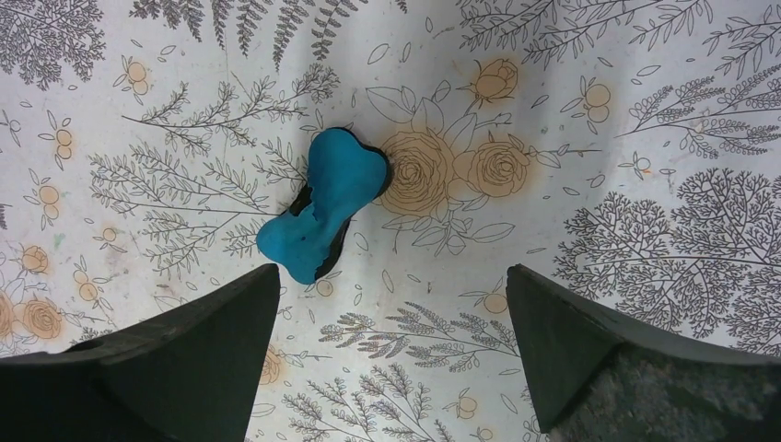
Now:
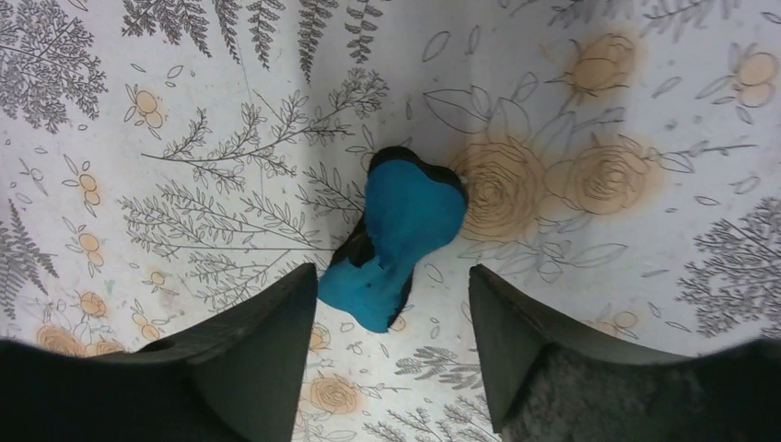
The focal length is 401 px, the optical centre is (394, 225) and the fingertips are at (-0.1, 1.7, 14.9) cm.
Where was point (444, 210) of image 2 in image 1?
[371, 174]
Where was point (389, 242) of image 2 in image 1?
[324, 199]
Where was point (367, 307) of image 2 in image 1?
[299, 259]
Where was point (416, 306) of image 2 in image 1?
[344, 272]
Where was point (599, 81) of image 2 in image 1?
[494, 92]
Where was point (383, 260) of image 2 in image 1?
[317, 210]
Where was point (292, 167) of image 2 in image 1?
[253, 138]
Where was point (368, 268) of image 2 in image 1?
[304, 217]
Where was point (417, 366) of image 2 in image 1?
[339, 334]
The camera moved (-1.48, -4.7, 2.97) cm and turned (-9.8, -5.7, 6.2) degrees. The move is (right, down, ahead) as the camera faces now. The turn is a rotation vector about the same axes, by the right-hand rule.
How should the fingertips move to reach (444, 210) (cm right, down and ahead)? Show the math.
Same point in image 1: (371, 174)
Lens distortion: small
Without the rotation = (371, 174) rotated by (9.8, 5.7, -6.2) degrees = (401, 103)
Shift in y = 103 - 210 = -107 px
Pixels from centre = 103 - 225 = -122 px
Depth = (focal length × move down - pixels from centre × move ahead) / shift = (401 × (-4.7) - (-122) × 2.97) / (-107) = (-1884.7 - (-362.34)) / (-107) = -1522.36 / (-107) = 14.2 cm
Right of the camera = (x - centre x) × depth / focal length = (444 - 394) × 14.2 / 401 = 1.8 cm
Down from the camera = (y - centre y) × depth / focal length = (210 - 225) × 14.2 / 401 = -0.5 cm
From the fingertips = (right, down, depth) - fingertips = (1.8, -0.5, 14.2) - (-0.1, 1.7, 14.9) = (1.9, -2.2, -0.7) cm
Would closing now pinch that exact spot? no
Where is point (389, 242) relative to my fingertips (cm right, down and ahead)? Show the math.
Same point in image 1: (324, 199)
Lens distortion: small
Without the rotation = (324, 199) rotated by (9.8, 5.7, -6.2) degrees = (357, 135)
Shift in y = 135 - 242 = -107 px
Pixels from centre = 135 - 225 = -90 px
Depth = (focal length × move down - pixels from centre × move ahead) / shift = (401 × (-4.7) - (-90) × 2.97) / (-107) = (-1884.7 - (-267.3)) / (-107) = -1617.4 / (-107) = 15.1 cm
Right of the camera = (x - centre x) × depth / focal length = (389 - 394) × 15.1 / 401 = -0.2 cm
Down from the camera = (y - centre y) × depth / focal length = (242 - 225) × 15.1 / 401 = 0.6 cm
From the fingertips = (right, down, depth) - fingertips = (-0.2, 0.6, 15.1) - (-0.1, 1.7, 14.9) = (-0.1, -1.1, 0.2) cm
Would closing now pinch that exact spot? maybe
